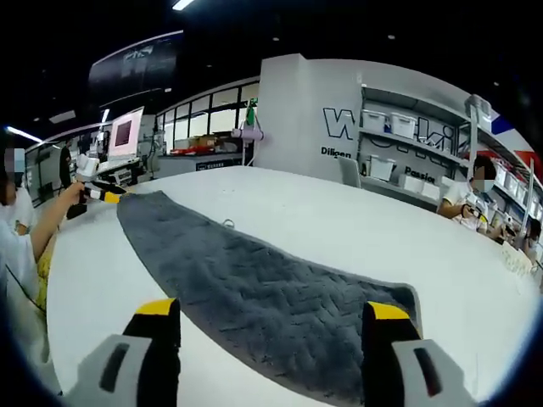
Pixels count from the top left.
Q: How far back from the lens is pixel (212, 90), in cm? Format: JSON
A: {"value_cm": 338.8}
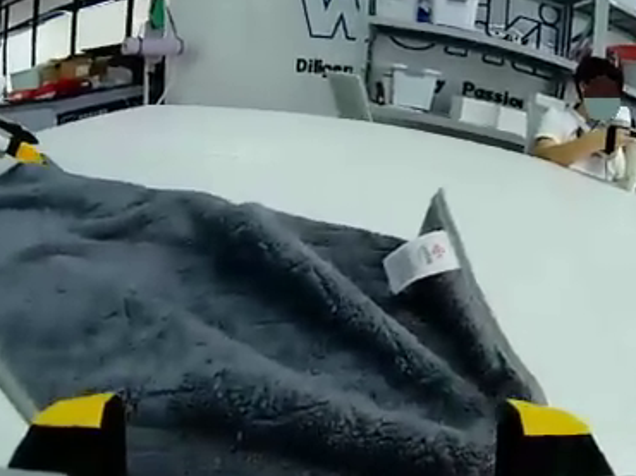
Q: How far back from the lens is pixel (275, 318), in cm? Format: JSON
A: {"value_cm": 21.8}
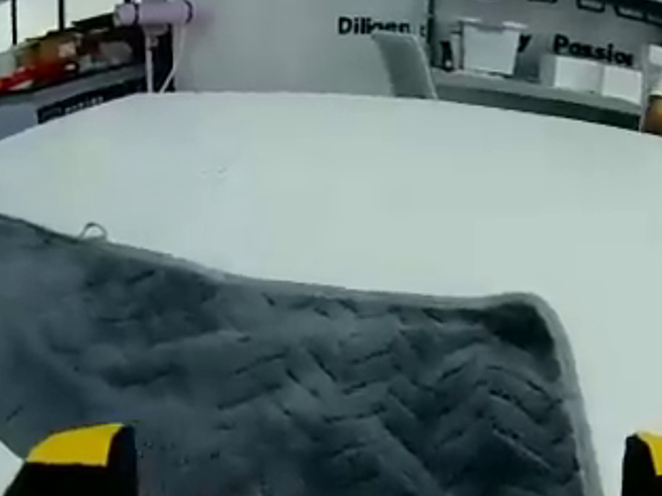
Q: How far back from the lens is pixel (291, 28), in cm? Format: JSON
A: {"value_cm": 246.2}
